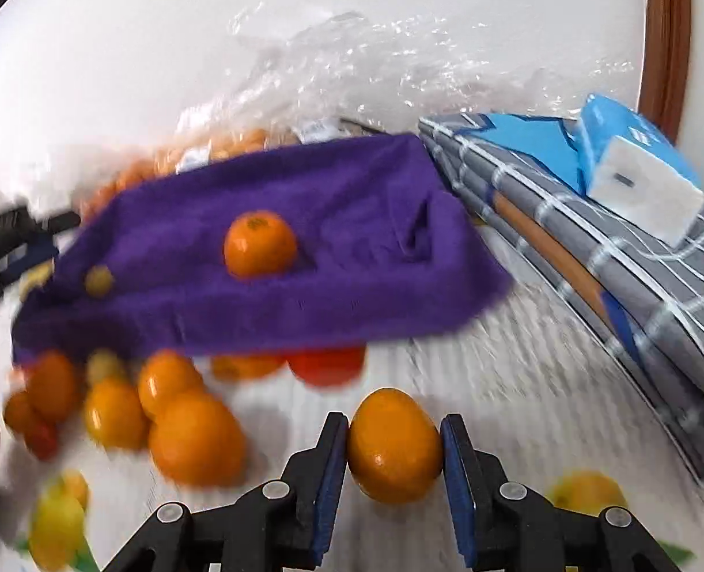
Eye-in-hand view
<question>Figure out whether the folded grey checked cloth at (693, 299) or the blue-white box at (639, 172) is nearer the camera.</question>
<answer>folded grey checked cloth</answer>
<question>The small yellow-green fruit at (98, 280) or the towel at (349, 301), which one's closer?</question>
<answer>towel</answer>
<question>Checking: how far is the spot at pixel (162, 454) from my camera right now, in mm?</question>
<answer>112</answer>
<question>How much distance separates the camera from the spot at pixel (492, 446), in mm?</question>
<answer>120</answer>
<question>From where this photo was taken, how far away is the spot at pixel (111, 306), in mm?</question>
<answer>166</answer>
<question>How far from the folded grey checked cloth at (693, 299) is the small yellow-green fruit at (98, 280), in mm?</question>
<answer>398</answer>
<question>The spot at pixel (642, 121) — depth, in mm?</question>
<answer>207</answer>
